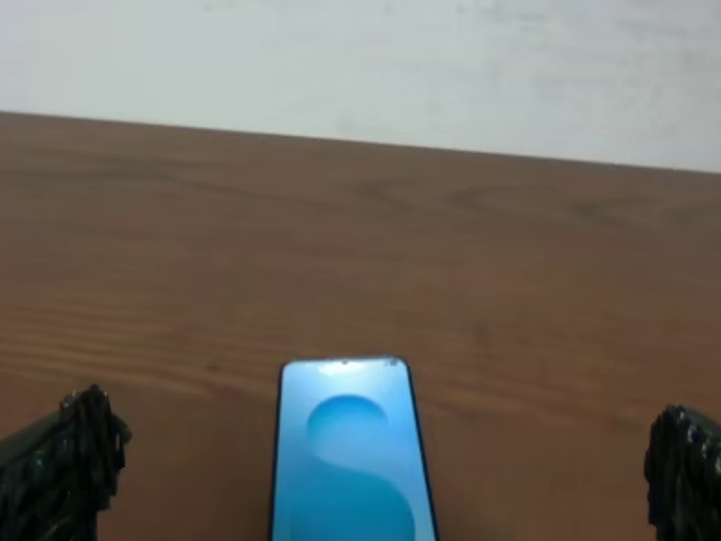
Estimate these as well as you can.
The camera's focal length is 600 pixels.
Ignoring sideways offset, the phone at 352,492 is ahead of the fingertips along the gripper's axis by 12.6 centimetres.
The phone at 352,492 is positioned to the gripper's left.
